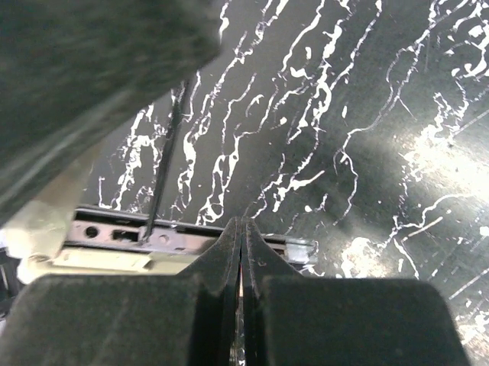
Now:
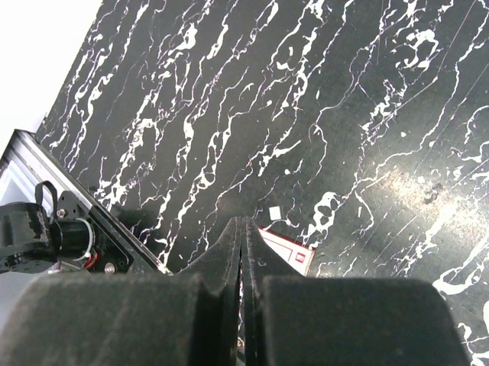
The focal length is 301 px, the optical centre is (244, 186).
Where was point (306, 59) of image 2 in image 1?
[328, 64]
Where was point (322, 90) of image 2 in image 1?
[350, 106]
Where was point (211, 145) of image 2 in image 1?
[216, 170]
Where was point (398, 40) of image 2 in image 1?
[457, 36]
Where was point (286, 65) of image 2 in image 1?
[302, 72]
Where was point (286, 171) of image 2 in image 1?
[307, 208]
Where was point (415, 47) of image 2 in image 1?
[481, 47]
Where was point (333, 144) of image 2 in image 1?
[365, 177]
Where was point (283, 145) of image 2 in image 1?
[302, 175]
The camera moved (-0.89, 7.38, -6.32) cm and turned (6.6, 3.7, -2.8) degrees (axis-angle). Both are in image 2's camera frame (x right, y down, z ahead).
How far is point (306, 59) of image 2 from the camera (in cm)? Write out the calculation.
Same point in image 1: (328, 64)
Lens distortion: small
Without the rotation = (328, 64) rotated by (-6.6, -3.7, 2.8) degrees = (309, 108)
Parallax in y = 108 − 59 = 49 px
Pixels from centre = 108 − 186 = -78 px
Depth = (focal length × move down − pixels from centre × move ahead) ÷ parallax = (301 × 7.38 − (-78) × (-6.32)) ÷ 49 = (2221.38 − 492.96) ÷ 49 = 1728.42 ÷ 49 = 35.3 cm
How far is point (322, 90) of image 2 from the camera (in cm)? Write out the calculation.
Same point in image 1: (350, 106)
Lens distortion: small
Without the rotation = (350, 106) rotated by (-6.6, -3.7, 2.8) degrees = (329, 148)
Parallax in y = 148 − 90 = 58 px
Pixels from centre = 148 − 186 = -38 px
Depth = (focal length × move down − pixels from centre × move ahead) ÷ parallax = (301 × 7.38 − (-38) × (-6.32)) ÷ 58 = (2221.38 − 240.16) ÷ 58 = 1981.22 ÷ 58 = 34.2 cm
